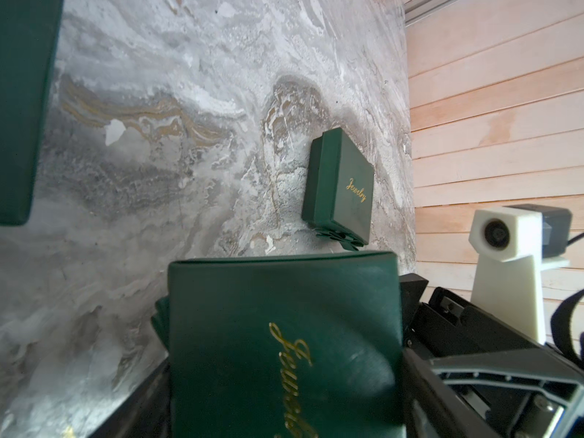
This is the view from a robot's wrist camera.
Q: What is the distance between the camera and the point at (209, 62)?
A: About 15.6 cm.
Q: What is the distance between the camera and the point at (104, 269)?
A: About 10.9 cm.
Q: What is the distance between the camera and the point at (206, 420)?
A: About 7.4 cm.
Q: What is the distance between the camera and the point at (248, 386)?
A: About 7.5 cm.
